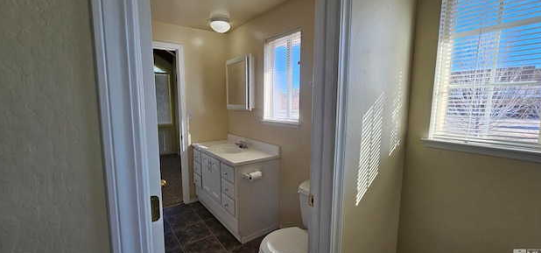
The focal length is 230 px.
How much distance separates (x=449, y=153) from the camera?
1373 millimetres

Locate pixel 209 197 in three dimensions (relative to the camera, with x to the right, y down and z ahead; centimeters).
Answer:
(-75, 87, 280)

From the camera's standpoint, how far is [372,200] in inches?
51.8

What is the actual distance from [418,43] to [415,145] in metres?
0.65

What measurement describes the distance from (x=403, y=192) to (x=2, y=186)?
1.88 meters

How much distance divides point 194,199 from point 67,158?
2.93 metres

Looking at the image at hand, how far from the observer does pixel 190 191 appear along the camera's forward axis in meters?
3.17

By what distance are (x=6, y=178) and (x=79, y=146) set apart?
0.40 ft

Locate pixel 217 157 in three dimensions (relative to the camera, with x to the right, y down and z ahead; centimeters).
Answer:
(-56, 33, 243)

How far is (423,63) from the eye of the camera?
1439 mm

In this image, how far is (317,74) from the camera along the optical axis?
1043mm

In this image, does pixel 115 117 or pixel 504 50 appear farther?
pixel 504 50

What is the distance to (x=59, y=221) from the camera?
51 cm

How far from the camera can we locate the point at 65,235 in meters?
0.52

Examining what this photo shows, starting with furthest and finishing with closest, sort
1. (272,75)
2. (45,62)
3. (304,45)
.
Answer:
(272,75) → (304,45) → (45,62)

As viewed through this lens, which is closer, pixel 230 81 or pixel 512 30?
pixel 512 30

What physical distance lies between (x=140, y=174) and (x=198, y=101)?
2634 mm

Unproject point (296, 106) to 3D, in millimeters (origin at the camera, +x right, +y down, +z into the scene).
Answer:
(256, -200, 2287)

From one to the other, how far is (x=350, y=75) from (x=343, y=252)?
870mm

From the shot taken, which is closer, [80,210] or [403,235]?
[80,210]

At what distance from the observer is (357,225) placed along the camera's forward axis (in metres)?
1.23

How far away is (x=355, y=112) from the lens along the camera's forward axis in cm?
109

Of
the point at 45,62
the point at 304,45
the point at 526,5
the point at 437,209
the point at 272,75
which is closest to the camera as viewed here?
the point at 45,62
